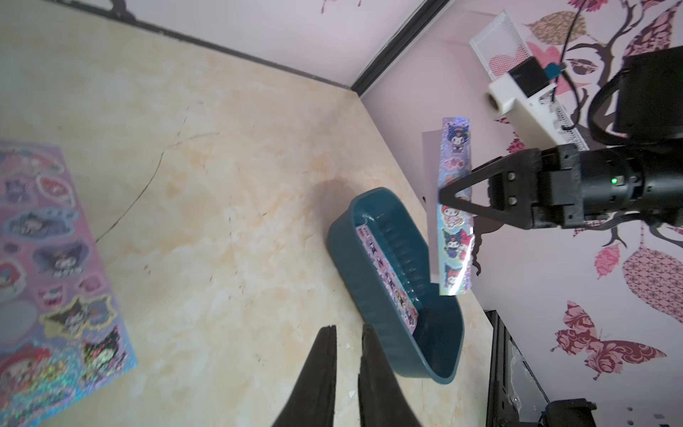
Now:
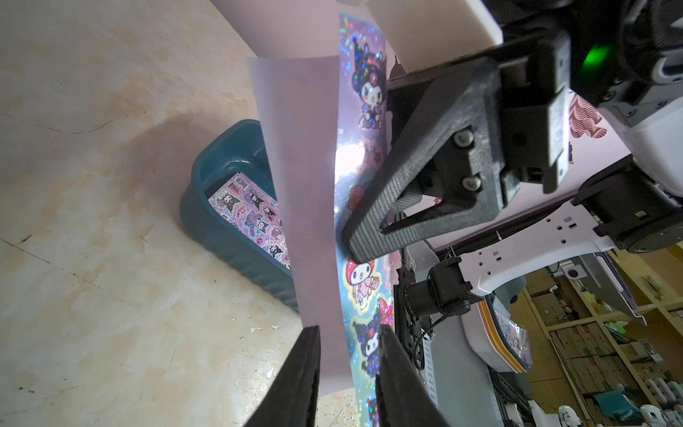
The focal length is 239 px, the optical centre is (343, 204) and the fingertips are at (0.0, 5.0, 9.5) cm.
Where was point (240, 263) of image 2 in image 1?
[353, 285]
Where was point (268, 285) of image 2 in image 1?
[368, 314]
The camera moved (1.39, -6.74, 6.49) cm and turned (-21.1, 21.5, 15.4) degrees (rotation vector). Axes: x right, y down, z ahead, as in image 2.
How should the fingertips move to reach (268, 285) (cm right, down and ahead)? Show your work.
In image 1: (368, 314)
Lens distortion: small
Corrected for the turn = (368, 314) rotated by (21.1, -21.5, -15.4) degrees = (294, 222)
Disparity in y = 222 - 285 = -63 px
Pixels from centre = 222 - 204 = 18 px
Depth = (focal length * move down - pixels from centre * move ahead) / disparity = (239 * (-6.74) - 18 * 6.49) / (-63) = (-1610.86 - 116.82) / (-63) = -1727.68 / (-63) = 27.4 cm
Right of the camera: about -8.7 cm
Down from the camera: about 8.7 cm
From the fingertips = (right, down, depth) - fingertips = (-8.7, 8.7, 27.4) - (0.0, 5.0, 9.5) = (-8.7, 3.7, 17.9) cm
Is that point where the fingertips would close? no
